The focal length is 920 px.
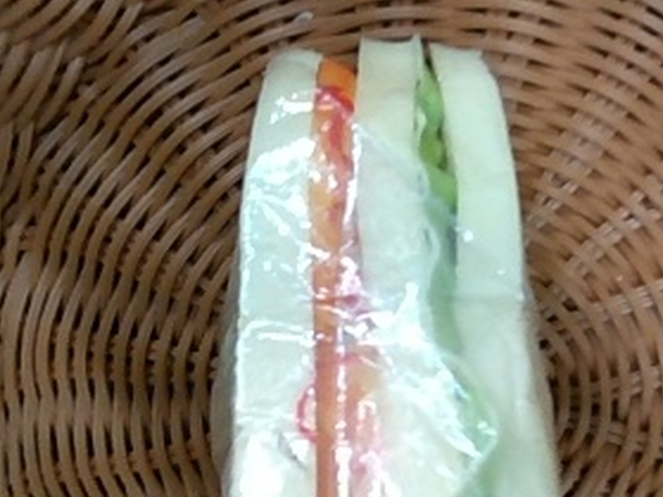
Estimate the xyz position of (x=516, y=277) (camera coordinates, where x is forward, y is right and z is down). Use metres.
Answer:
(0.169, 0.035, 0.005)

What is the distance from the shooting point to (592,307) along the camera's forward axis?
0.230 meters

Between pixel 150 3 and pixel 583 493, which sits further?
pixel 583 493

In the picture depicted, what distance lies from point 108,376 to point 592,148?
0.134 m

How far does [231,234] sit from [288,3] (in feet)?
0.196

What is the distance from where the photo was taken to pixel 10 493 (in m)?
0.235

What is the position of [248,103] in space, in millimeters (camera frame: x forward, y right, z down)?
(231, -20, -36)

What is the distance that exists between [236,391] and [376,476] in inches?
1.14

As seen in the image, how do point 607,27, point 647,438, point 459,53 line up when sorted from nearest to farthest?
point 459,53
point 607,27
point 647,438

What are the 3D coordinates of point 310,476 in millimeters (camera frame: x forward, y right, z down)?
(157, -3, 38)

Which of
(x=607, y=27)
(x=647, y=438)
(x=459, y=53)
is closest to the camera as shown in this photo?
(x=459, y=53)

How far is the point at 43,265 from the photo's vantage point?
235mm

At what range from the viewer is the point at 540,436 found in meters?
0.160

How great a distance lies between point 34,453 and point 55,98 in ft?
0.280

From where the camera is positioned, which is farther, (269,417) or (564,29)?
(564,29)

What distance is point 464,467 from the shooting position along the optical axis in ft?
0.507

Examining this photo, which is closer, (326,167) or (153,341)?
(326,167)

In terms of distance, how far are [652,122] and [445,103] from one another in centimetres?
6.6

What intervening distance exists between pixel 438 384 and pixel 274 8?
0.350ft

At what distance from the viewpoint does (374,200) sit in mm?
168

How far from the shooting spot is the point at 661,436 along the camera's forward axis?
232 millimetres

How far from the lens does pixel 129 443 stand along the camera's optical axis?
24.7 cm

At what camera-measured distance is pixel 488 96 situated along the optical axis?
17.9 cm
